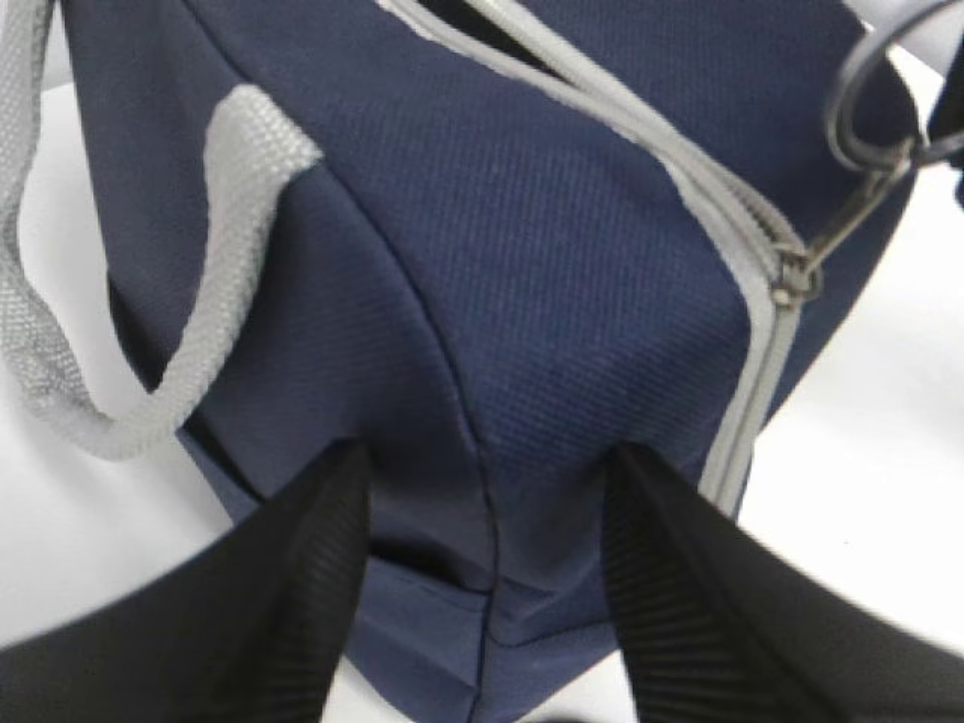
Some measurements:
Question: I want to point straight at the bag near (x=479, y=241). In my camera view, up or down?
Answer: Up.

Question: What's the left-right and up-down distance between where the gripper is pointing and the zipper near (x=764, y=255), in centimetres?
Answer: Right by 4.2cm; up by 4.3cm.

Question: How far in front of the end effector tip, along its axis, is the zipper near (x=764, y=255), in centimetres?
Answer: 1.3cm.

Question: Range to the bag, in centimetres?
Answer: 10.5cm.

